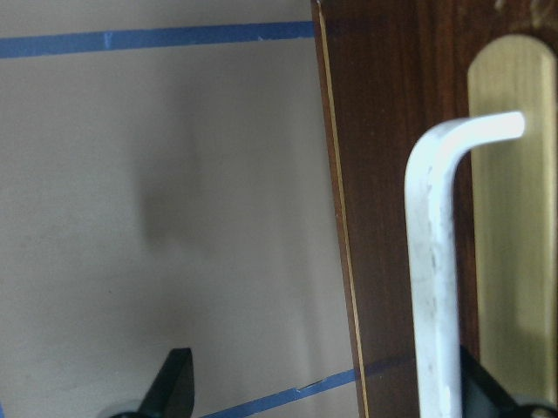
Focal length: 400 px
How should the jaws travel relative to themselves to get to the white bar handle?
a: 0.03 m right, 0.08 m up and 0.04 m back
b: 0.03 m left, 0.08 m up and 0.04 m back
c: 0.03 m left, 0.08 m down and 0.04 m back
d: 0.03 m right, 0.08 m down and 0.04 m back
a: 0.03 m right, 0.08 m up and 0.04 m back

